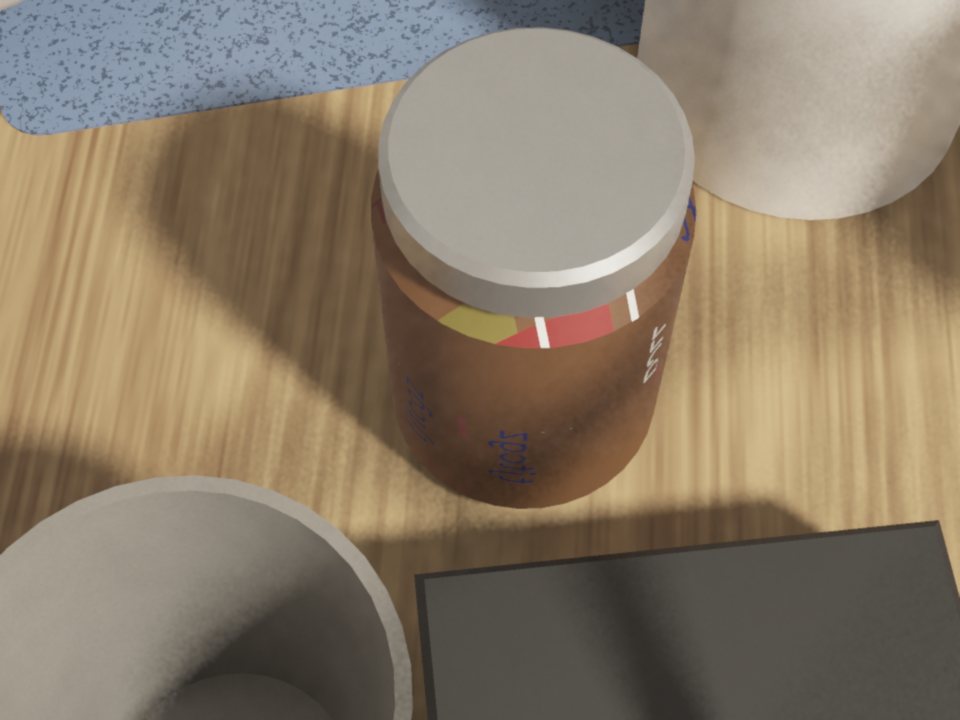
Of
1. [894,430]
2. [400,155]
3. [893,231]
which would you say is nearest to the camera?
[400,155]

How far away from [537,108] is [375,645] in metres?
0.10

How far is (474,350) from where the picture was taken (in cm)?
29.0

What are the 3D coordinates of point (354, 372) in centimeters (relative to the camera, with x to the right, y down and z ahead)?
(-3.1, 0.3, 37.9)

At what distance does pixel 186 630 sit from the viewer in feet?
1.05

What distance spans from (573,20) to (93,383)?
6.61 inches

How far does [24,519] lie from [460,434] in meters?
0.11

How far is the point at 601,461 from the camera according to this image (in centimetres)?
34.3

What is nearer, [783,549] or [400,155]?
[400,155]

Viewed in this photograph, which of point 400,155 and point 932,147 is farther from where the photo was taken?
point 932,147

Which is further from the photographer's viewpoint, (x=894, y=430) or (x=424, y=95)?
(x=894, y=430)

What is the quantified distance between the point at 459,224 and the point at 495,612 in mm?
82

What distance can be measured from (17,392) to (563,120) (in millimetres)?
168

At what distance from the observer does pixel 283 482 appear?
365 mm

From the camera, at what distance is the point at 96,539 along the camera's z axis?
0.28 meters

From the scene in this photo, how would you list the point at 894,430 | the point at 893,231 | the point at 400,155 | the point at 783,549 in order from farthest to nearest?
the point at 893,231 > the point at 894,430 > the point at 783,549 > the point at 400,155

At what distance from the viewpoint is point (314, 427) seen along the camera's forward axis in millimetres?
372

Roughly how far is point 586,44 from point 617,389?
70 mm

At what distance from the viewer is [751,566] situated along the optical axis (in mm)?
310

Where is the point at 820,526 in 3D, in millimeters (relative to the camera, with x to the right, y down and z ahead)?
(81, 39, 360)

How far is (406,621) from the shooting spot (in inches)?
13.75

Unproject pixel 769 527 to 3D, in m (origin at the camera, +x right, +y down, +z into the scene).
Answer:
(0.069, 0.040, 0.360)

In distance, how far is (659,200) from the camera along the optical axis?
276mm
